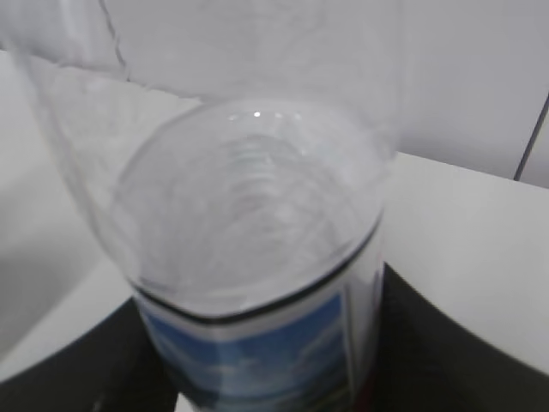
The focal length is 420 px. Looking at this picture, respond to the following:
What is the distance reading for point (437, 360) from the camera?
0.07 metres

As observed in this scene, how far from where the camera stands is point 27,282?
30.1 centimetres

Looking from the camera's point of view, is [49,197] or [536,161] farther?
[49,197]

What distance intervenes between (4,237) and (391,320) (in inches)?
13.60

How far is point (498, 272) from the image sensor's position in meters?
0.27

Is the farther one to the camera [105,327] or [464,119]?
[464,119]

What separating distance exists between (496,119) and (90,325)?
31.5cm

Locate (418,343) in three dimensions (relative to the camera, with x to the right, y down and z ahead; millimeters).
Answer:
(25, 27, 74)

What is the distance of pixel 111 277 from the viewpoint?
11.69 inches

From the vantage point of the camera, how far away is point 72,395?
0.06 metres

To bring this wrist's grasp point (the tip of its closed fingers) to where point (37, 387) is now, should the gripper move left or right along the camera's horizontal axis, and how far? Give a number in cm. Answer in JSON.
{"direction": "left", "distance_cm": 3.4}

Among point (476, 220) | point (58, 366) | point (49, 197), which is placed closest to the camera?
point (58, 366)

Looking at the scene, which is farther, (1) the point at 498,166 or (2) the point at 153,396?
(1) the point at 498,166

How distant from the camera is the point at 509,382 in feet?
0.20

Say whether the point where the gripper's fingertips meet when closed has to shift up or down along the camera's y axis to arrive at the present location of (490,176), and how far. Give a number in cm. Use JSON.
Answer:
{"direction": "up", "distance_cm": 3.6}

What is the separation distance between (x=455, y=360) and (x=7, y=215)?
38.0cm

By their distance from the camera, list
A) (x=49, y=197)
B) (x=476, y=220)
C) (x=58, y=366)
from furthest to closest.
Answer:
1. (x=49, y=197)
2. (x=476, y=220)
3. (x=58, y=366)

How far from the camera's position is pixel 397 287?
94 mm

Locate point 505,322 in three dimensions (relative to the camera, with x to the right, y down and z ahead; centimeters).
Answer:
(13.2, 7.6, 24.4)

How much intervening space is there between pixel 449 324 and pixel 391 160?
280 millimetres

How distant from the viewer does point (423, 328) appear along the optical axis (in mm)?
79

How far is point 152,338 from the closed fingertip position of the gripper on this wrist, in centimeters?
4.5

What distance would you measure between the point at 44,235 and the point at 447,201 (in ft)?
1.02

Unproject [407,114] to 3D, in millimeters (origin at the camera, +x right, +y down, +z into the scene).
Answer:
(107, -62, 344)

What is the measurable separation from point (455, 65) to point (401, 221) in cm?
11.6

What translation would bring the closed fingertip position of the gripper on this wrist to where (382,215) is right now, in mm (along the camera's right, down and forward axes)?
(79, -7, 188)

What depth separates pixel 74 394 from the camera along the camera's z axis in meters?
0.06
